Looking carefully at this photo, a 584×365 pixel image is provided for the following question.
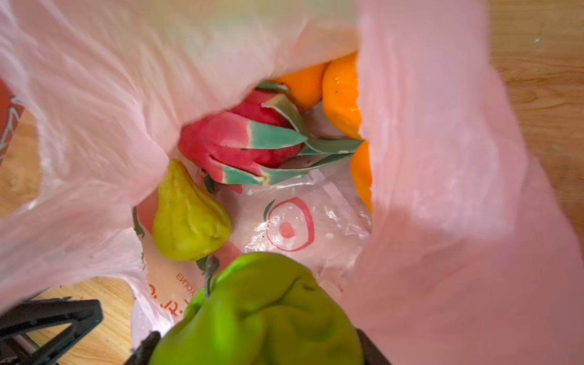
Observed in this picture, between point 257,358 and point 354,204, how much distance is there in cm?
18.8

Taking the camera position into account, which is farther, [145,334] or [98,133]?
[145,334]

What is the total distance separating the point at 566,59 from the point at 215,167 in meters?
0.279

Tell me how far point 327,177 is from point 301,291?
0.581ft

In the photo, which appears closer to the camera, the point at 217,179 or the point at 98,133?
the point at 98,133

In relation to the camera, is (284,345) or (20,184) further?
(20,184)

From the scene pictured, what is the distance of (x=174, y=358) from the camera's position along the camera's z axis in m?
0.065

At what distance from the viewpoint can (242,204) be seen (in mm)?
265

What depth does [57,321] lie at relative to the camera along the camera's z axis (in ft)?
0.421

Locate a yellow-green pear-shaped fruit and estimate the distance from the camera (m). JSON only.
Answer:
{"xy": [187, 216], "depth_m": 0.216}

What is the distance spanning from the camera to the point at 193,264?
0.801 feet

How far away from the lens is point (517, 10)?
0.251m

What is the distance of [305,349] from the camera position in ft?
0.231

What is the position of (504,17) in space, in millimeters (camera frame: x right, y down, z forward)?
(174, -128, 253)

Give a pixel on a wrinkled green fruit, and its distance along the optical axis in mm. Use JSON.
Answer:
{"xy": [255, 352], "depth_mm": 64}

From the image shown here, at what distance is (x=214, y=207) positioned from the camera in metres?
0.235

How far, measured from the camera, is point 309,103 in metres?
0.253

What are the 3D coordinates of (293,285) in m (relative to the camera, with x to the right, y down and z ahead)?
(0.000, 0.030, 0.083)

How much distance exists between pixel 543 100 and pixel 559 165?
4.8 cm

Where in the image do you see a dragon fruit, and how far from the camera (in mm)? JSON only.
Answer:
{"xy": [234, 138], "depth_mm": 204}
